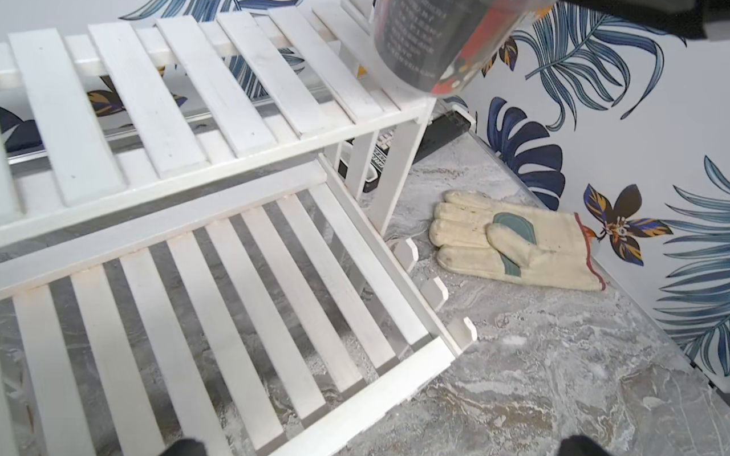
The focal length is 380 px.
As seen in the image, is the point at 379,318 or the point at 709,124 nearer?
the point at 379,318

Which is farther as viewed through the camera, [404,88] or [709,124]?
[709,124]

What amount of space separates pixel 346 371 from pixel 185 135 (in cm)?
17.8

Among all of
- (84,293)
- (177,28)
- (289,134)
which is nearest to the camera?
(289,134)

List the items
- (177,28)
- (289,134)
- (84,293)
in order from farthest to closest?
(84,293) → (177,28) → (289,134)

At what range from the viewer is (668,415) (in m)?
0.440

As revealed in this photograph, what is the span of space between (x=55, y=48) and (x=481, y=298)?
17.71 inches

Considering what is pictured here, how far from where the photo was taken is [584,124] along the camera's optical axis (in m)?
0.581

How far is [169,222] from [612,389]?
513 millimetres

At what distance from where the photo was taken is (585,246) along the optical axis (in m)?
0.556

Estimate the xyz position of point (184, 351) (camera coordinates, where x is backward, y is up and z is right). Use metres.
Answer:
(-0.261, -0.078, -0.121)

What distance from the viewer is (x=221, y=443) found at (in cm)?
23.3

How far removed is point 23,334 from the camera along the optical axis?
0.245m

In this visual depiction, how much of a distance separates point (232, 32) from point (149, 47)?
4.4 cm

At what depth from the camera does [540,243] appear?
54.6cm

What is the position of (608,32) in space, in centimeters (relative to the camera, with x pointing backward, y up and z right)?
(-51.8, 25.0, 33.4)

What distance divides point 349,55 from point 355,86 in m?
0.031

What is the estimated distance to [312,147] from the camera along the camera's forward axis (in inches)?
7.83

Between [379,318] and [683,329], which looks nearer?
[379,318]

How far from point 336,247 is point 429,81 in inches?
7.04

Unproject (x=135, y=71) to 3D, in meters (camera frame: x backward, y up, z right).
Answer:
(-0.188, 0.068, -0.107)

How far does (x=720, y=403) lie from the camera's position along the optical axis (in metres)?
0.463

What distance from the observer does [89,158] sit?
6.02 inches
